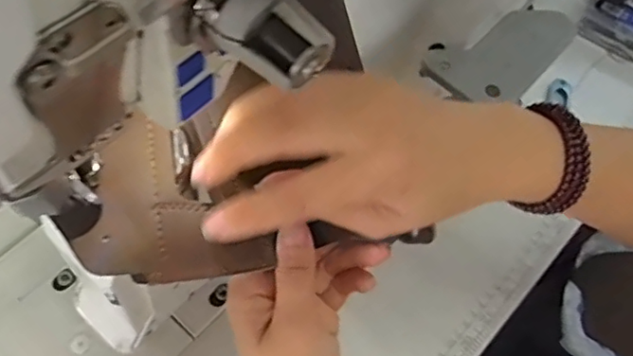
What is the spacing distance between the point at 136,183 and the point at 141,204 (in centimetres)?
1.0

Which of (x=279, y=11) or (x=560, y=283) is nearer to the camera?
(x=279, y=11)

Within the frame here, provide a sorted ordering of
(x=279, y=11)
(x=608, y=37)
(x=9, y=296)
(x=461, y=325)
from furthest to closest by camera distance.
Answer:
(x=608, y=37) → (x=461, y=325) → (x=9, y=296) → (x=279, y=11)

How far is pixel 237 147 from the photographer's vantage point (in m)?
0.228

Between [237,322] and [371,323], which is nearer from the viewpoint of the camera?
[237,322]

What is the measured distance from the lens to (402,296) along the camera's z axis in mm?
438

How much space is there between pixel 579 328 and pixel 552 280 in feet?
0.176

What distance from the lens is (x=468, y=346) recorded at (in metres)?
0.427

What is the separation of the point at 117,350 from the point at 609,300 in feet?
1.803

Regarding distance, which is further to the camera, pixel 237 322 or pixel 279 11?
pixel 237 322

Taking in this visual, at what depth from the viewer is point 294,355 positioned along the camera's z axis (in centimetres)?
26.8

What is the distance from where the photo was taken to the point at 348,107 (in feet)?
0.817

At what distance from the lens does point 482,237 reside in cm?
46.3

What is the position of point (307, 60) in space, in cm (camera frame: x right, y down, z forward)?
(-0.2, -2.9, 14.9)

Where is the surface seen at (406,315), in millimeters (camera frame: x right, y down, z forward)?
(66, 102, 434)

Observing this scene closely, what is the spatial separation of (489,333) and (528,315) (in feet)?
0.732

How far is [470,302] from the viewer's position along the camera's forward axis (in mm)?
441

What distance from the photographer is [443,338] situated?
0.428m

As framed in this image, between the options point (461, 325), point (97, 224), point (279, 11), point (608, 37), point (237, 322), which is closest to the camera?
point (279, 11)

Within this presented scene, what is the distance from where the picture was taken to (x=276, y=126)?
0.223m

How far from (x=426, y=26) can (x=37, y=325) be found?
1.102ft

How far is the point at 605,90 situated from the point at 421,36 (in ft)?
0.748

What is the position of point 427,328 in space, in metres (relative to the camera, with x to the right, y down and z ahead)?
(0.081, 0.110, 0.431)
